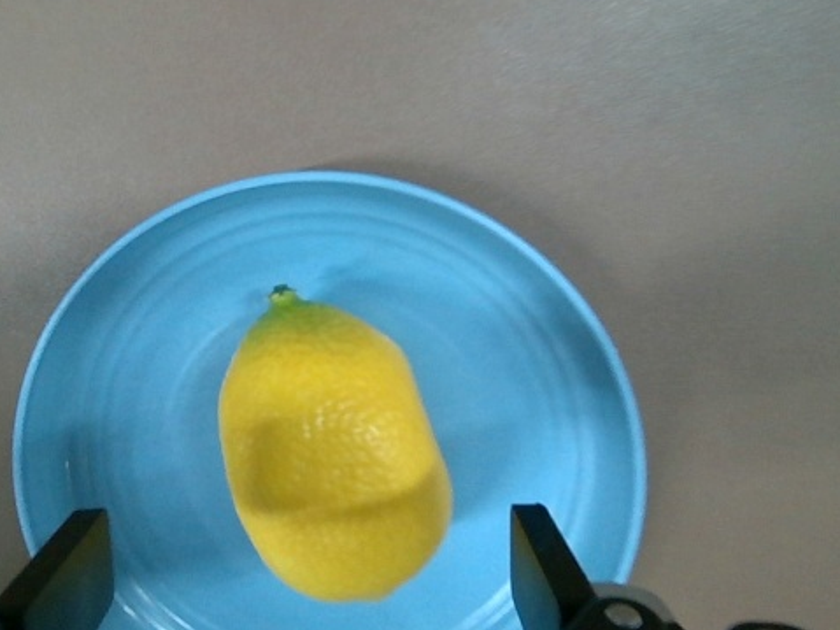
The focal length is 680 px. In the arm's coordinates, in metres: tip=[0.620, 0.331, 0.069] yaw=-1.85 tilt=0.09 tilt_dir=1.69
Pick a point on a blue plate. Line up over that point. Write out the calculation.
Blue plate: pixel (514, 360)
Spot straight below the gripper: (312, 514)
Offset right in the picture ≈ 0.056 m
Offset up in the picture ≈ 0.023 m
Picture right, in the arm's axes = (cos(yaw), sin(yaw)) = (cos(-1.85), sin(-1.85)) = (-0.276, -0.961)
Picture up, in the arm's axes = (-sin(yaw), cos(yaw)) = (0.961, -0.276)
Move = offset right * picture right + offset up * picture up = 0.056 * (-0.276, -0.961) + 0.023 * (0.961, -0.276) = (0.007, -0.060) m
Goal = tip + move = (0.620, 0.331) + (0.007, -0.060) = (0.627, 0.271) m
Distance to move = sqrt(0.007^2 + (-0.060)^2) = 0.060 m
Lined up before the move (within 0.02 m)? 0.060 >= 0.02, so no
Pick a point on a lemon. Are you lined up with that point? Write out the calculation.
Lemon: pixel (339, 479)
Spot straight below the gripper: (312, 514)
Offset right in the picture ≈ 0.007 m
Offset up in the picture ≈ 0.009 m
Picture right, in the arm's axes = (cos(yaw), sin(yaw)) = (cos(-1.85), sin(-1.85)) = (-0.276, -0.961)
Picture up, in the arm's axes = (-sin(yaw), cos(yaw)) = (0.961, -0.276)
Move = offset right * picture right + offset up * picture up = 0.007 * (-0.276, -0.961) + 0.009 * (0.961, -0.276) = (0.007, -0.009) m
Goal = tip + move = (0.620, 0.331) + (0.007, -0.009) = (0.627, 0.322) m
Distance to move = sqrt(0.007^2 + (-0.009)^2) = 0.011 m
Lined up (within 0.02 m)? 0.011 < 0.02, so yes
